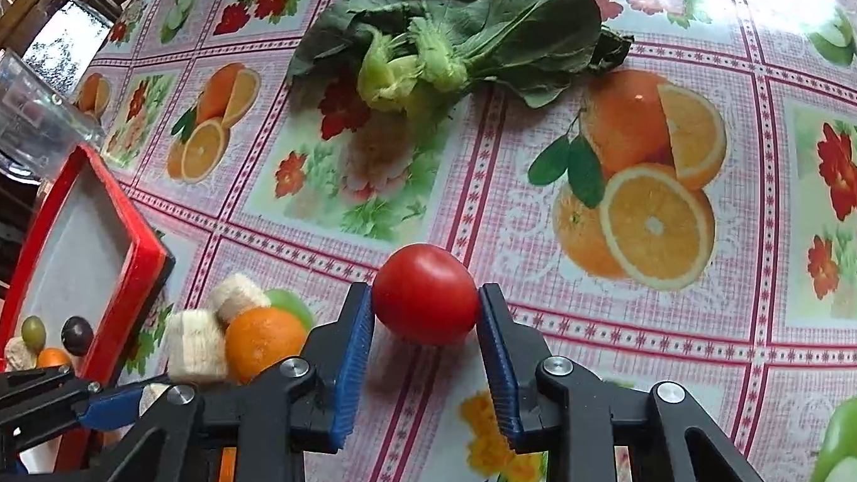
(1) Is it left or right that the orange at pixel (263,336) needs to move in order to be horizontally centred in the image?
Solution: right
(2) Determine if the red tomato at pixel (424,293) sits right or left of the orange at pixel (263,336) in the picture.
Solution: right
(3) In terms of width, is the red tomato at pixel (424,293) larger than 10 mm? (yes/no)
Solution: yes
